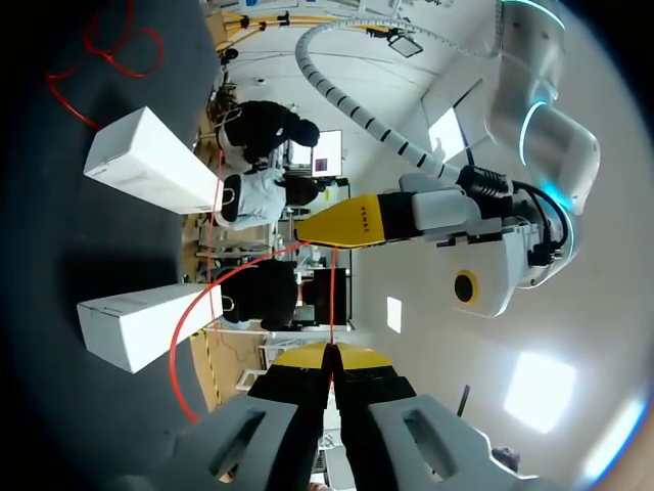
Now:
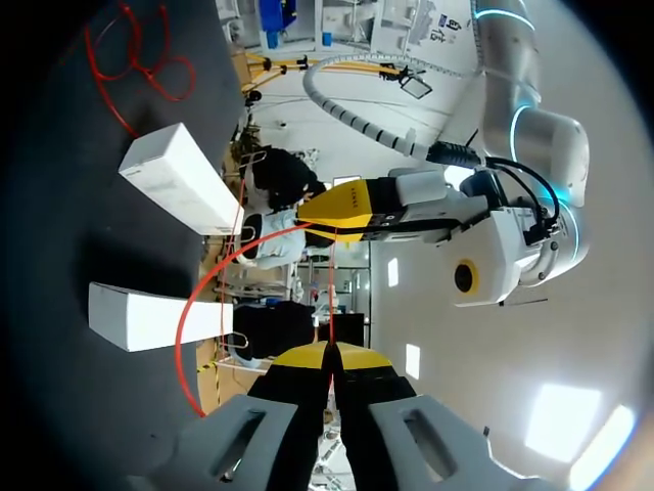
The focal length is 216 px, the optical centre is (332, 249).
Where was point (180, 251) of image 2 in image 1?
[160, 237]
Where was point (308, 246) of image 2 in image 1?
[288, 204]
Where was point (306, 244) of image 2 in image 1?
[286, 203]
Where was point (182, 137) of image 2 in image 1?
[148, 125]
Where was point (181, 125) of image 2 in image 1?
[146, 109]
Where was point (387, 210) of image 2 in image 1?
[402, 235]
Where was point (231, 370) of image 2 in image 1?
[219, 334]
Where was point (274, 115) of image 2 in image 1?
[251, 71]
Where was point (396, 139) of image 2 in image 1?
[424, 158]
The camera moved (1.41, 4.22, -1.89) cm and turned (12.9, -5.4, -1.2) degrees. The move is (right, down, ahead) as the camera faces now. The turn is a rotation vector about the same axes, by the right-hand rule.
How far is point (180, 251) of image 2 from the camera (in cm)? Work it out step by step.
In image 1: (160, 237)
Lens distortion: too large to triangulate
Estimated depth ≈ 36.5 cm
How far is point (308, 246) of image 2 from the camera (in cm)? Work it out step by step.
In image 1: (288, 204)
Lens distortion: small
Corrected for the turn = (288, 204) rotated by (-12.9, 5.4, 1.2) degrees = (310, 253)
Shift in y = 253 − 246 = 7 px, too small to triangulate
Estimated depth ≈ 143.4 cm
